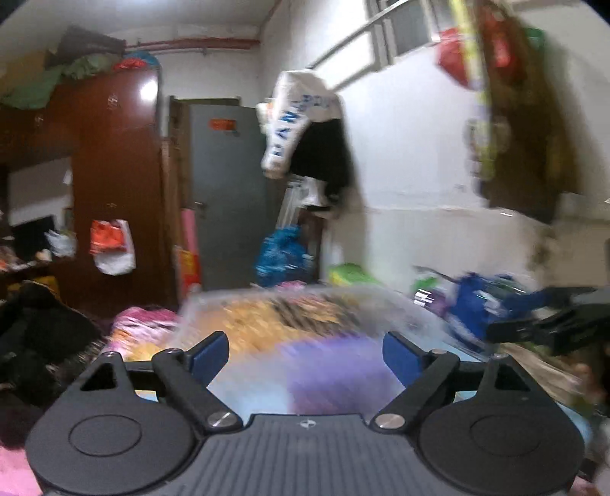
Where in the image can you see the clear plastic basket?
(305, 298)

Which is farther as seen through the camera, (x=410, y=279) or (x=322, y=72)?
(x=322, y=72)

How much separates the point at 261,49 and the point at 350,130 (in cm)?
211.4

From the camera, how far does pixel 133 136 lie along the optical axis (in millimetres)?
1837

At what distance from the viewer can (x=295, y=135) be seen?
118.4 cm

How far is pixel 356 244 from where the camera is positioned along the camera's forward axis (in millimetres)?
1513

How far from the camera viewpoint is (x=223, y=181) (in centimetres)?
255.5

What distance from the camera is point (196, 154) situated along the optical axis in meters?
2.366

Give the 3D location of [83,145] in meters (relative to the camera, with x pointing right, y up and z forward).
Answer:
(-1.852, 1.052, 1.650)

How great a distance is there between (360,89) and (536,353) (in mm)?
1388

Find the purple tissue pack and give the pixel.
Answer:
[328,366]

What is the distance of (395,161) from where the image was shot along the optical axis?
1143mm

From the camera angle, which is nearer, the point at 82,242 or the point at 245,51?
the point at 82,242

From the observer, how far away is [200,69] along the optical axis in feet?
7.722

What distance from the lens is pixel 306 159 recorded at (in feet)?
4.278

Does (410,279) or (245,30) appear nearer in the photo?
(410,279)

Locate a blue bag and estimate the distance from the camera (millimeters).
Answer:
[477, 305], 714 millimeters

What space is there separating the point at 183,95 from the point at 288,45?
1240 millimetres

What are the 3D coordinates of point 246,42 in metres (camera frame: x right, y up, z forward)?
(-0.649, 2.531, 2.343)

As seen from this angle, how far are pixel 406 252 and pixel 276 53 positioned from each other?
89.81 inches
